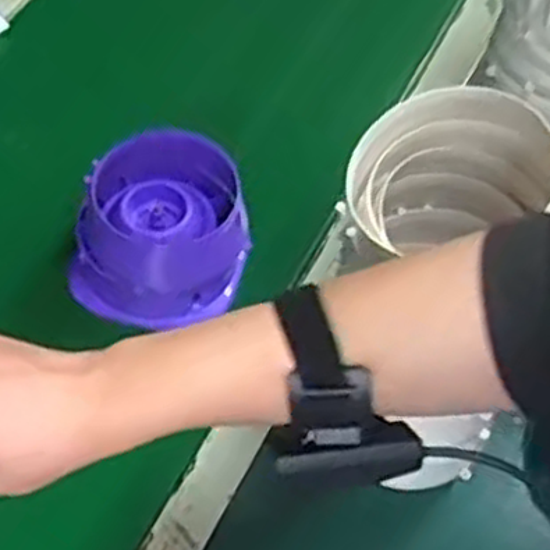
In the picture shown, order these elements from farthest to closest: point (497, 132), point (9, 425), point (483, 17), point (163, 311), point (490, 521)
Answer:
point (483, 17) > point (163, 311) > point (490, 521) > point (497, 132) > point (9, 425)

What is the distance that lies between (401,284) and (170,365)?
104mm

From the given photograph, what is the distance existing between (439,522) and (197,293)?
0.25 m

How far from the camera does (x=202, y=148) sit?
2.565 ft

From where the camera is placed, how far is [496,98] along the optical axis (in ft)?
1.79

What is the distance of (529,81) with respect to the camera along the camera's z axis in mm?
735

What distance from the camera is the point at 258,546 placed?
0.73 meters

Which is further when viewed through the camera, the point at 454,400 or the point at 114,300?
the point at 114,300

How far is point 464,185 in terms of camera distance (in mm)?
628

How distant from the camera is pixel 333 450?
0.45 m

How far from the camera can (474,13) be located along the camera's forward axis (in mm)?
994

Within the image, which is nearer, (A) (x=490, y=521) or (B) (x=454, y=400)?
(B) (x=454, y=400)

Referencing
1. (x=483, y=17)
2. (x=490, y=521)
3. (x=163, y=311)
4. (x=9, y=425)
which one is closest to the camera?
(x=9, y=425)

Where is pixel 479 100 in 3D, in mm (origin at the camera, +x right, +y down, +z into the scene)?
(113, -96, 551)

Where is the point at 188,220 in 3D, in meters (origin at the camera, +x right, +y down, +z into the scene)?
(-0.067, -0.042, 0.765)

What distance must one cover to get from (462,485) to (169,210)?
0.31 meters

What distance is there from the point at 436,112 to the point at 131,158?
293 mm

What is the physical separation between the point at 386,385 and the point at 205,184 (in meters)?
0.40

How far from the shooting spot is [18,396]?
0.40m

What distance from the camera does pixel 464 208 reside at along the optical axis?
648mm

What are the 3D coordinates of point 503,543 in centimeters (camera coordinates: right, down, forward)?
(16.1, 19.0, 70.2)

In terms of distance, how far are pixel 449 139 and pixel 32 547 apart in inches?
18.58
